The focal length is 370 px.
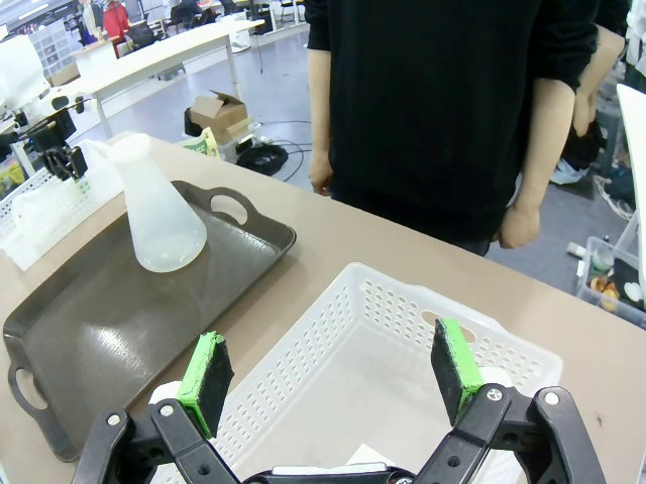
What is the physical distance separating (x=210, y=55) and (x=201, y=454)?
5285 millimetres

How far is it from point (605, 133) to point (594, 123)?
0.802 ft

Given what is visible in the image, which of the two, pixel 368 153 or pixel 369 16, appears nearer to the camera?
pixel 369 16

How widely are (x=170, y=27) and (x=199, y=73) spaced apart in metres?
2.21

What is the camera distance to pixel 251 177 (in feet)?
1.96

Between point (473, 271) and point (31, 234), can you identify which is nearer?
point (473, 271)

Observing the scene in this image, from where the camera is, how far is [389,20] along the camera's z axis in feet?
1.30

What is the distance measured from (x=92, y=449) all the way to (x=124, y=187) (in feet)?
1.21

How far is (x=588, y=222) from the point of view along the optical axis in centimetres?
160.4

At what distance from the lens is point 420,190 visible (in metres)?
0.54

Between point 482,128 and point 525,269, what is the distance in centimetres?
126.4

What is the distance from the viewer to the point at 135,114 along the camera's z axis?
3.37m

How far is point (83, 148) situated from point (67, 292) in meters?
0.40

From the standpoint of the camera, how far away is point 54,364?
36.4 centimetres

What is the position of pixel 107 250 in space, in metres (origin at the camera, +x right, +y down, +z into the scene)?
(-0.331, 0.001, 0.494)

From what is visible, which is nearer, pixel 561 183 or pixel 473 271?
pixel 473 271

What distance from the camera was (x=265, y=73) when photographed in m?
3.65

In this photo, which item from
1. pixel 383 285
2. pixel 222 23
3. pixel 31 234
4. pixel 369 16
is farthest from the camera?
pixel 222 23

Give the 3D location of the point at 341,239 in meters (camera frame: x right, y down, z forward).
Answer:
(0.023, -0.014, 0.473)

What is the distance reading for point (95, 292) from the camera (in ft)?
1.46

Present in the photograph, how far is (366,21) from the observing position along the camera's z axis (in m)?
0.41

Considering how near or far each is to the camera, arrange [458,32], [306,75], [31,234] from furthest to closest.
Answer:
[306,75]
[31,234]
[458,32]

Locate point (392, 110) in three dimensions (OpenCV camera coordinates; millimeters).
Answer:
(94, -193, 476)
